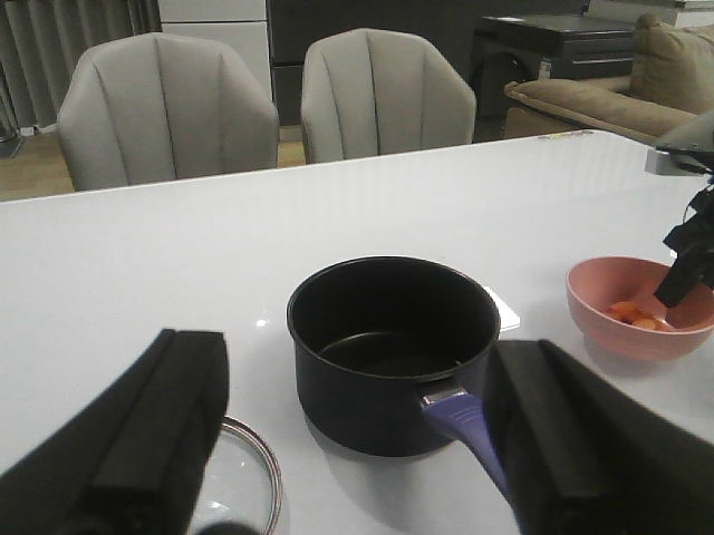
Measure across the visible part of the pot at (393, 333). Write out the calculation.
True size ≈ 17.2 cm
Edge pixels: (391, 257), (398, 455)
Size in the image = √((398 − 391)² + (455 − 257)²) = 198 px
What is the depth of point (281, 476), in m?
0.404
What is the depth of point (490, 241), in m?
0.733
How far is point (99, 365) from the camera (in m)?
0.512
